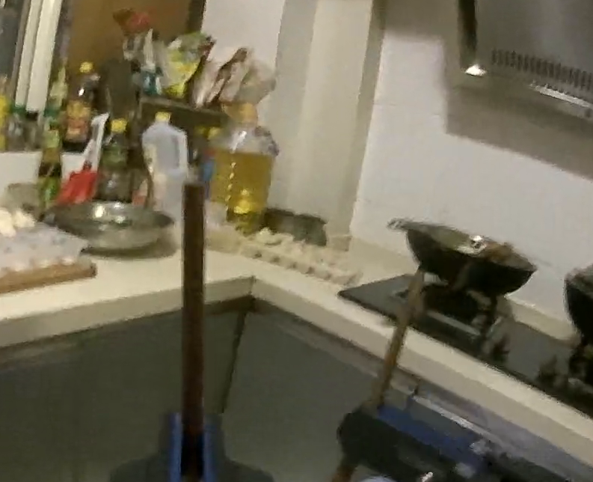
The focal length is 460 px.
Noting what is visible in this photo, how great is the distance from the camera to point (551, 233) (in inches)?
42.22

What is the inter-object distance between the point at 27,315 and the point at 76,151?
0.672 meters

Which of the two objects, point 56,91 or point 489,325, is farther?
point 56,91

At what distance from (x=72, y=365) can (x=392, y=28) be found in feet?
3.969

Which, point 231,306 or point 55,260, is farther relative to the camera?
point 231,306

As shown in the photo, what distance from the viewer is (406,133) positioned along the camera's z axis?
1261 mm

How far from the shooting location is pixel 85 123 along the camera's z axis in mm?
1061

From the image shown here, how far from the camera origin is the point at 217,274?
33.33 inches

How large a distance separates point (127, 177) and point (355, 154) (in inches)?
24.53

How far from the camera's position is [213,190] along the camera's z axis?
106.8 cm

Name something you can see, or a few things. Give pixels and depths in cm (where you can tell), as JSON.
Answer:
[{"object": "white counter", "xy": [32, 322], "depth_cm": 50.9}, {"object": "dark brown chopstick", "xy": [193, 315]}]

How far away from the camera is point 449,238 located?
1037mm

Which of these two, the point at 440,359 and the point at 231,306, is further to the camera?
the point at 231,306

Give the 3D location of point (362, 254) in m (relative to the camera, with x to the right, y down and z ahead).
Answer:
(0.186, 0.033, 1.298)

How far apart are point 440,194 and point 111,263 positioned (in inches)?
34.26

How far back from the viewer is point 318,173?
130.1 centimetres

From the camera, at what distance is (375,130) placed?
4.286 feet

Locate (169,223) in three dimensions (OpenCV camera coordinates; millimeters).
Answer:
(-258, -39, 924)
